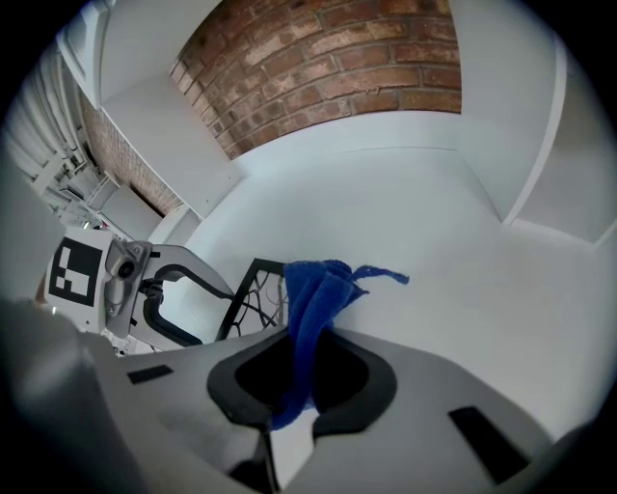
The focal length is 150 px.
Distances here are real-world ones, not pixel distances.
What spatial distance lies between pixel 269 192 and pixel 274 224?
133 mm

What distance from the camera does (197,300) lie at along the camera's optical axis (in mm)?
222

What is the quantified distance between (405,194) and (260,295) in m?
0.238

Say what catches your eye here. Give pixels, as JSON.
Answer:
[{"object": "blue cloth", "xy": [313, 290]}]

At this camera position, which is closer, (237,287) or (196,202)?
(237,287)

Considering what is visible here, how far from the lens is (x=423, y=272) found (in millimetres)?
119

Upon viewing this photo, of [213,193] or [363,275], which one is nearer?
[363,275]

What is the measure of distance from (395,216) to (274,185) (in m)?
0.294

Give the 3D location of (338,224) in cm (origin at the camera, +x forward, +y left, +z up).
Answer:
(19.2, -4.0, 3.9)

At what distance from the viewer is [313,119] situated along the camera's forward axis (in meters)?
0.330

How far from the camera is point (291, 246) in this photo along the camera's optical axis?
20.1cm

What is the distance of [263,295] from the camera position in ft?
0.543

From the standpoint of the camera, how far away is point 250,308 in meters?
0.163

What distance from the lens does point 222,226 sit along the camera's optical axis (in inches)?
13.30

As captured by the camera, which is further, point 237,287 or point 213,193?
point 213,193

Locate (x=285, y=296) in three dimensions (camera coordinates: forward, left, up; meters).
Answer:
(0.154, 0.025, -0.047)

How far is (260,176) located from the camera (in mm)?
432

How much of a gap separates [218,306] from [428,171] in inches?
15.80
